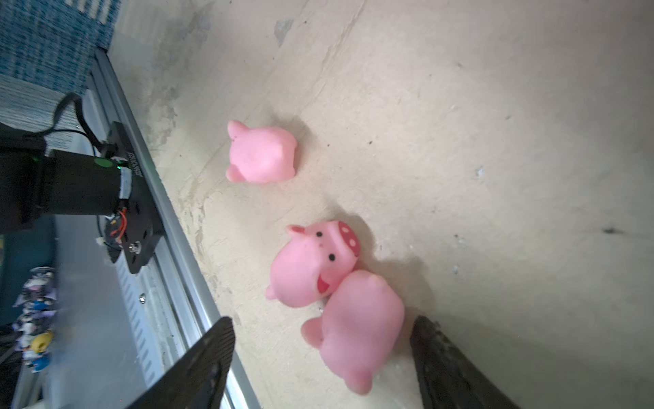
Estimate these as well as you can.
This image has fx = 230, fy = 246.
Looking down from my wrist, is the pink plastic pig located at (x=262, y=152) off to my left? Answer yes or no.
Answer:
Yes.
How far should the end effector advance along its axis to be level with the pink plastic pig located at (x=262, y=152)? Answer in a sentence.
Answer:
For the fingertips to be even with the pink plastic pig located at (x=262, y=152), the arm must advance 5.9 cm.
